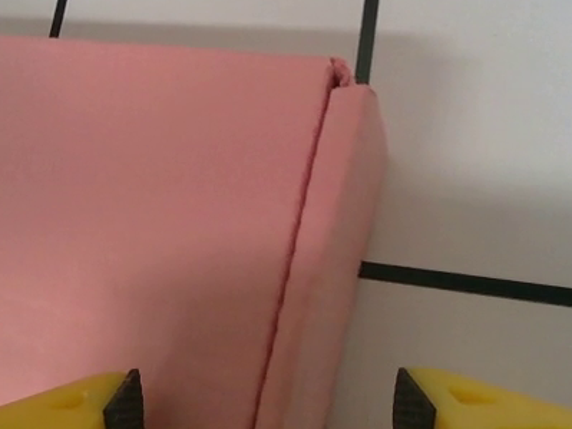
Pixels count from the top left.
image from the wrist: is it up or down to get on the pink paper box at (52, 213)
Answer: It's up.
What is the depth value of the pink paper box at (52, 213) in centimetres?
Answer: About 11.5 centimeters.
Is the pink paper box at (52, 213) left or right of the robot hand?
Answer: For the pink paper box at (52, 213), it's left.
